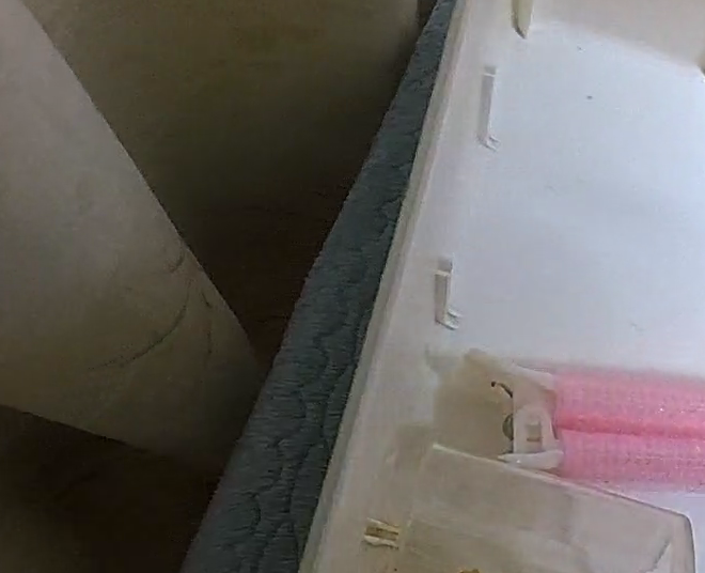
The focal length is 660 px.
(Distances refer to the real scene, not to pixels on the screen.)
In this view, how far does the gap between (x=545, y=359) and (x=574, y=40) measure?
0.437 ft

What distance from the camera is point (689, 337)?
0.644 feet

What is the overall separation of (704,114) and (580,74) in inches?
2.03

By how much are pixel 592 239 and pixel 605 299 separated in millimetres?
21

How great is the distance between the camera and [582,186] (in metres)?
0.216

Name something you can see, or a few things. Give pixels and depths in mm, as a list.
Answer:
- white bin (616, 108): 228 mm

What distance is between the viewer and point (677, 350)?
19.5cm

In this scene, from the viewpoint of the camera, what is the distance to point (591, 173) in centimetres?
21.8

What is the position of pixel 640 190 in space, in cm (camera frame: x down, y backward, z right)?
(-3.8, -21.6, 10.0)

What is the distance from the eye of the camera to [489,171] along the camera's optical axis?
0.219m

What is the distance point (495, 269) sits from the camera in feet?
0.673

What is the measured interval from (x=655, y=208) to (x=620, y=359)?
0.193ft

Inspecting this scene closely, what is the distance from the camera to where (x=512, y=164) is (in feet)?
0.720

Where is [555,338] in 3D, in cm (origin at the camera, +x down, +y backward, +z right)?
(1.4, -19.7, 6.2)

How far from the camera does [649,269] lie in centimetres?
20.5
